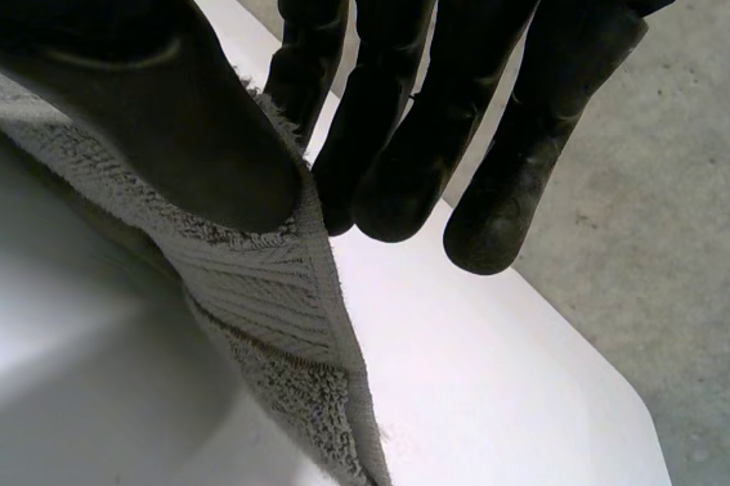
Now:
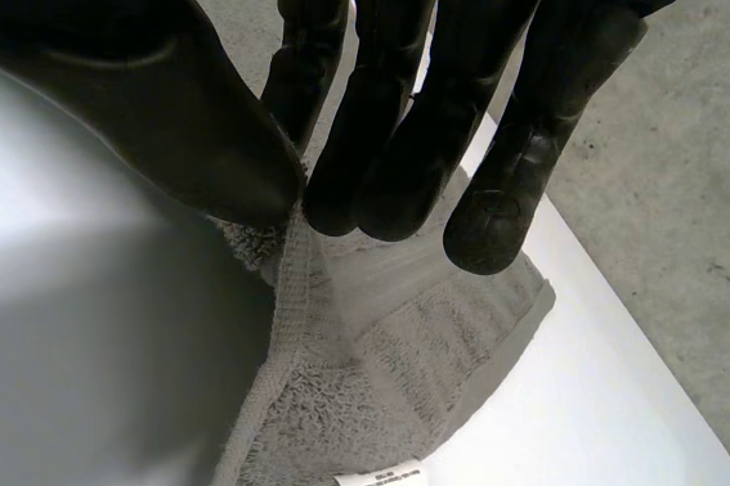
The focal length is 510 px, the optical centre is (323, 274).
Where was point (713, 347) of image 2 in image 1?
[596, 290]
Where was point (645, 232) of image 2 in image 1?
hidden
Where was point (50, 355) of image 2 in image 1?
out of view
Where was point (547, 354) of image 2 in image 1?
[440, 332]
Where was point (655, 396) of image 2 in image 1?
[554, 347]
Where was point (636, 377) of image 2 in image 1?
[533, 333]
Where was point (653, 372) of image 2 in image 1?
[549, 325]
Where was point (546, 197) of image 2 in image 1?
hidden
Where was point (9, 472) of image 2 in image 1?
out of view
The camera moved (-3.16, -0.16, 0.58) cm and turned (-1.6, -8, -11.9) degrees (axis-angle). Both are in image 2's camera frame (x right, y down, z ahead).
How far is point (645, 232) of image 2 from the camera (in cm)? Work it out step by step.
Match in image 1: hidden, so can't triangulate
Depth by eye ≈ 62.2 cm
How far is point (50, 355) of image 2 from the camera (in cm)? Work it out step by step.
Match in image 1: out of view, so can't triangulate
Depth by eye ≈ 15.5 cm
